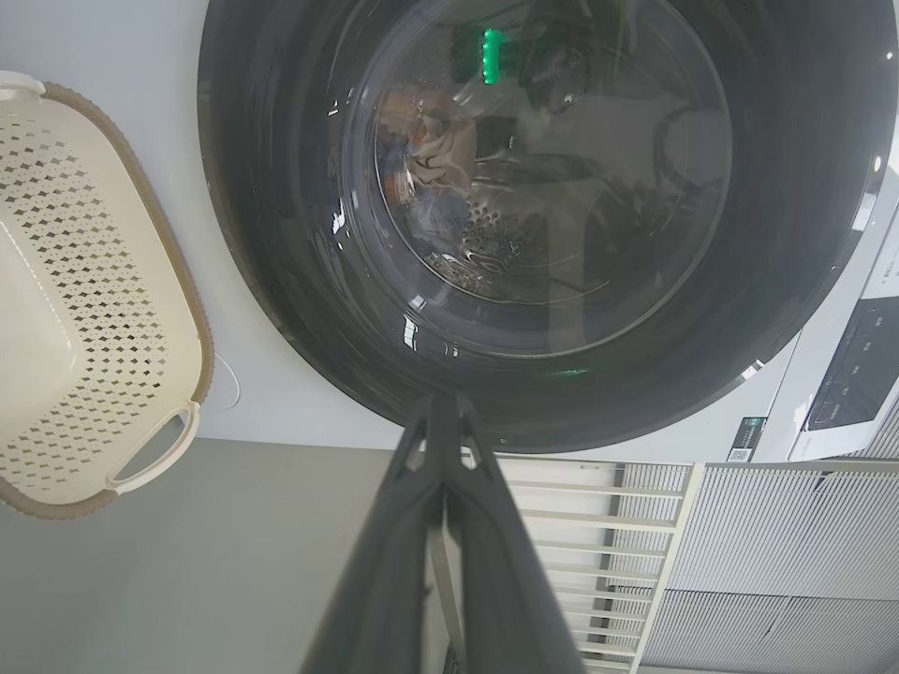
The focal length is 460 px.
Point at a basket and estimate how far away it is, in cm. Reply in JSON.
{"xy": [33, 335], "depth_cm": 42.4}
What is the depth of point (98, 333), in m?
0.450
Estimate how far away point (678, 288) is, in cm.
35.7
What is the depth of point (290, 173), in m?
0.340
